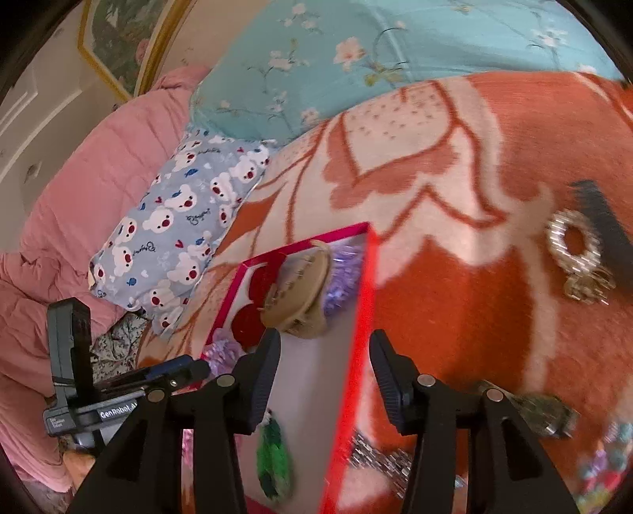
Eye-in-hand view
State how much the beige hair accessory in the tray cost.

I can't tell its cost from the photo.

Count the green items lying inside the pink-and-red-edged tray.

There is one green item in the tray.

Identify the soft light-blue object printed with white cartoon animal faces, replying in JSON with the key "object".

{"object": "pillow"}

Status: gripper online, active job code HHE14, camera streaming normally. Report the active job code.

HHE14

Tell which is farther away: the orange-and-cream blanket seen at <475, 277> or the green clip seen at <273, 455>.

The orange-and-cream blanket

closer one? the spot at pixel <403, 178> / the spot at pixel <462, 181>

The spot at pixel <462, 181>

